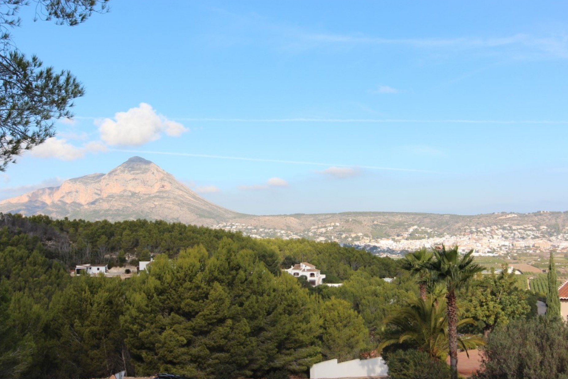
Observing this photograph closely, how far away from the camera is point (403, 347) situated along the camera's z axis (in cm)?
2099

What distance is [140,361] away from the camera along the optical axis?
2564cm

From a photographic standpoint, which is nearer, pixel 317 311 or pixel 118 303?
pixel 118 303

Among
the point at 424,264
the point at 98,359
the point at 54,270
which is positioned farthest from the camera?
the point at 54,270

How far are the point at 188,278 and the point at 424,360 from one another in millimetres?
14846

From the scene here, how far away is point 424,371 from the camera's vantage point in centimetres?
1438

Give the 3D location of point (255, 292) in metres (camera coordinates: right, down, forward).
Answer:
(-1.66, 6.07, 29.96)

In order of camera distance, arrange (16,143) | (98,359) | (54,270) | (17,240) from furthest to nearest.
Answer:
(17,240)
(54,270)
(98,359)
(16,143)

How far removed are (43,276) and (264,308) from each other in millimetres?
24352

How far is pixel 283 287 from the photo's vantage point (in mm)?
32842

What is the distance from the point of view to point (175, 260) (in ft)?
95.7

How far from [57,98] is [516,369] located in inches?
473

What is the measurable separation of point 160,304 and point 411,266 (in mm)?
12667

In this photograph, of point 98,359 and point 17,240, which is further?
point 17,240

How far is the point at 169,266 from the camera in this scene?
27533 mm

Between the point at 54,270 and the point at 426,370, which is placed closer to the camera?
the point at 426,370

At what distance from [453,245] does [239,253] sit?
1799 centimetres

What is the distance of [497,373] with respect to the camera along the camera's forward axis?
12322 millimetres

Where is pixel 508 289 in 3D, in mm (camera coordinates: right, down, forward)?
(13568, 6051, 30577)

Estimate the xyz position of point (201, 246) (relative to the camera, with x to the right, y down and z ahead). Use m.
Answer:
(-5.02, 3.44, 30.71)

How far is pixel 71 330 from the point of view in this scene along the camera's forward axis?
27.2 m

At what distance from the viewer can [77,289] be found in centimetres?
2830

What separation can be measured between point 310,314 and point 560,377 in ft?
77.1
